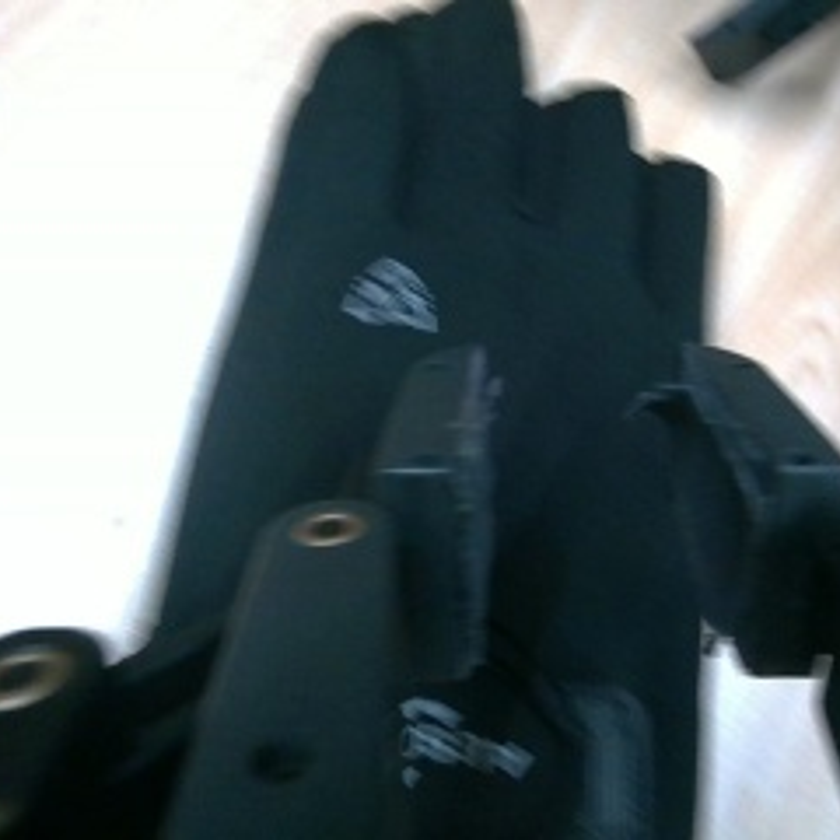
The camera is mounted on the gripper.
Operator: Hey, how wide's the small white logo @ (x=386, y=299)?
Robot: 0.7 in or so.
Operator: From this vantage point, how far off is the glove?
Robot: It's roughly 7.4 in from the lens.
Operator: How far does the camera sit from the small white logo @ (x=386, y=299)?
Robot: The depth is 6.8 in.
